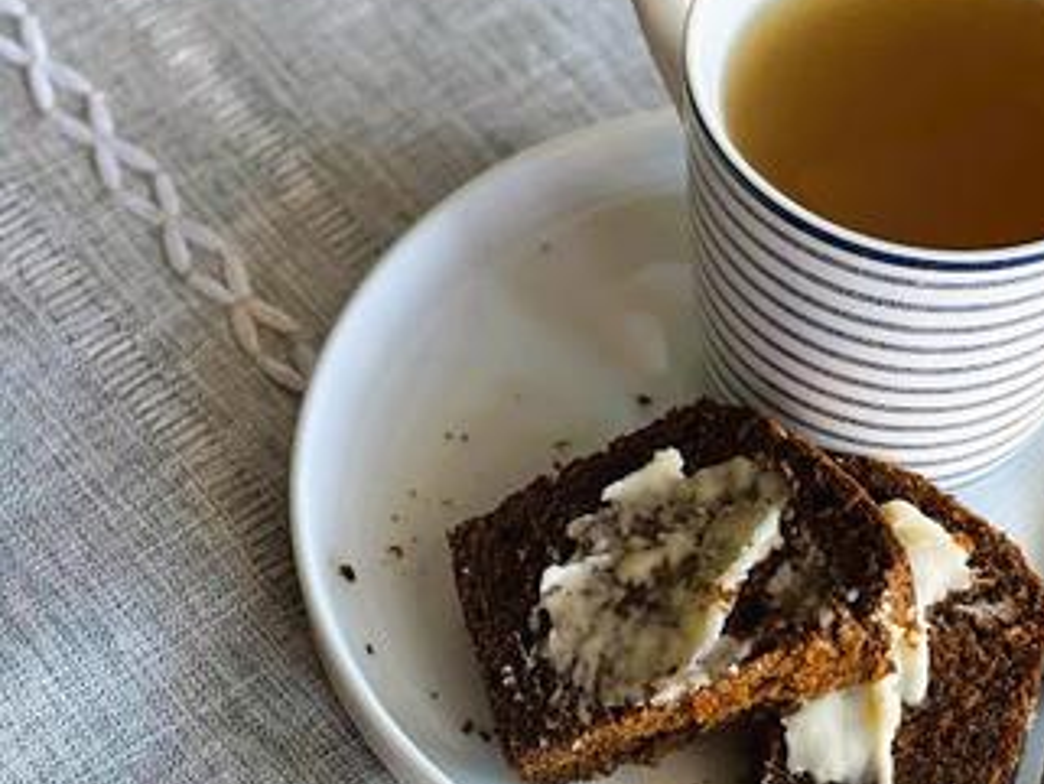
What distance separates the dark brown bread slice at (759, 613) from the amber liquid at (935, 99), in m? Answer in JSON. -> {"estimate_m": 0.117}
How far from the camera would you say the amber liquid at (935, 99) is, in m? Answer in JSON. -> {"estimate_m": 0.636}
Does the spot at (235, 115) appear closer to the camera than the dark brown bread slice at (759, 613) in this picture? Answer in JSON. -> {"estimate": false}
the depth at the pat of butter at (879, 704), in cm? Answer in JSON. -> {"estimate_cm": 58.7}
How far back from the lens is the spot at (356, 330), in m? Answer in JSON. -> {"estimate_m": 0.650}
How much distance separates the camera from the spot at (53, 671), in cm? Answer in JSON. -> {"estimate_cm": 62.0}
